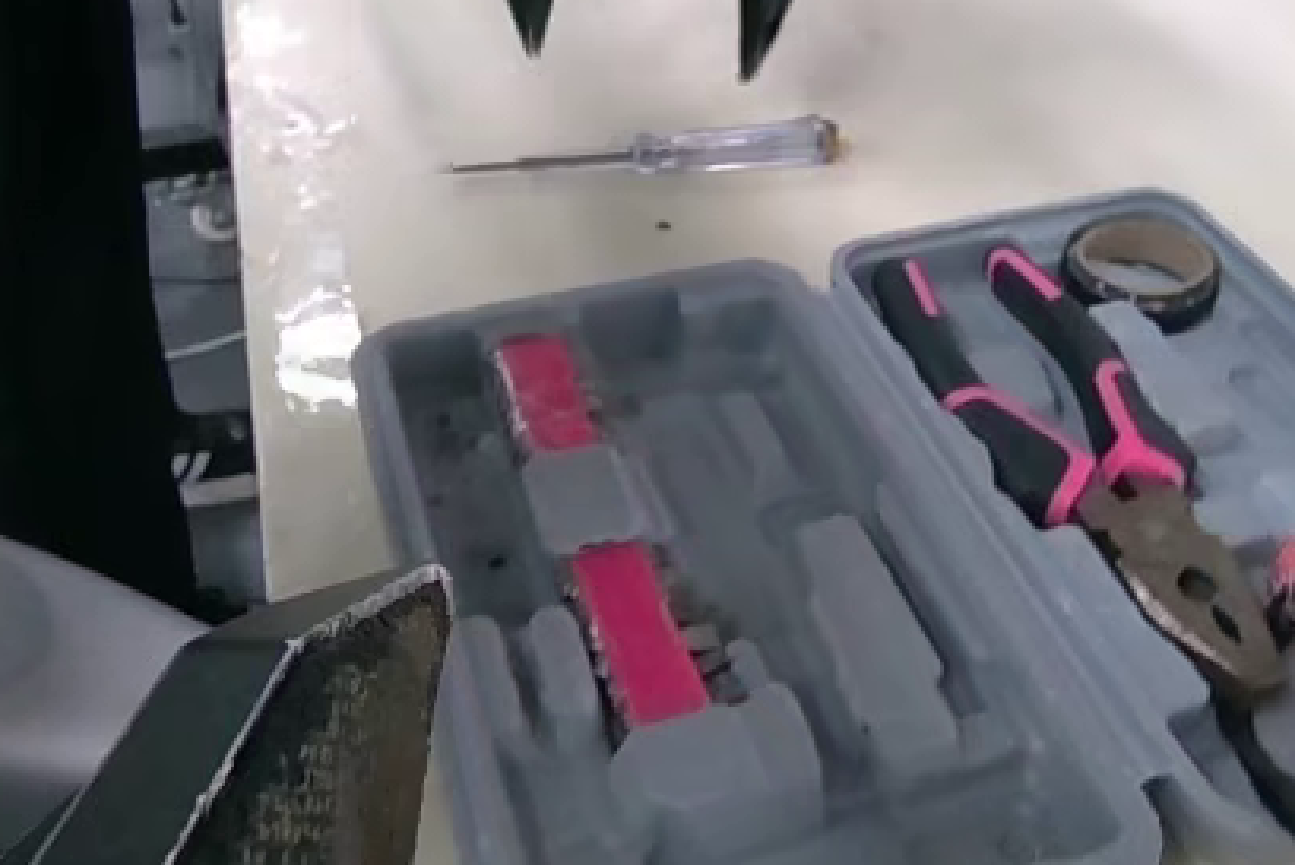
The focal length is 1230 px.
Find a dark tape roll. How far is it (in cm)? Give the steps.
Pixel: (1147, 261)
Endpoints: (1070, 240), (1218, 295)
Size in the image = √((1218 - 1070)² + (295 - 240)²) = 158 px
Actual size ≈ 4.4 cm
Distance from the camera = focal length · actual size / size in the image = 1230 · 4.4 / 158 = 34.3 cm
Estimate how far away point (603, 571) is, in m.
0.257
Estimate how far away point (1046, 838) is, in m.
0.228
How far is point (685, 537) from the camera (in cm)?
27.2
